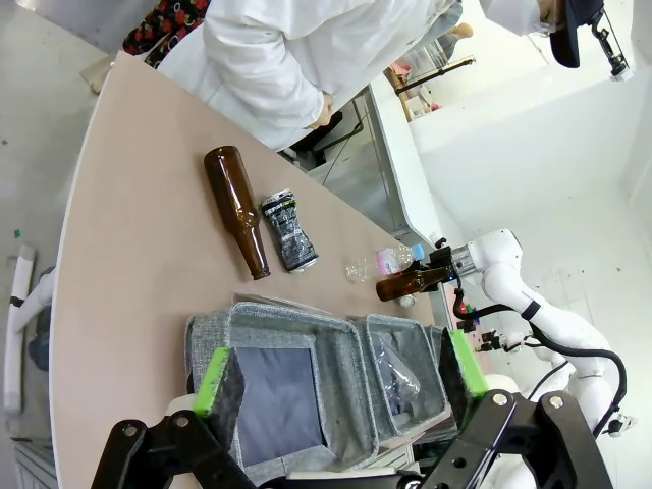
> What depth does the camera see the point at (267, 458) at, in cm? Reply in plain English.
The distance between the camera and the point at (267, 458) comes out to 42.3 cm.
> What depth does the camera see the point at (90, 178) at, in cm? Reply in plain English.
The distance between the camera and the point at (90, 178) comes out to 34.5 cm.
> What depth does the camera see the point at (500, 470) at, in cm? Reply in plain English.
The distance between the camera and the point at (500, 470) comes out to 80.7 cm.
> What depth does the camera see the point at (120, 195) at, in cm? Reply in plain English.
The distance between the camera and the point at (120, 195) comes out to 37.7 cm.
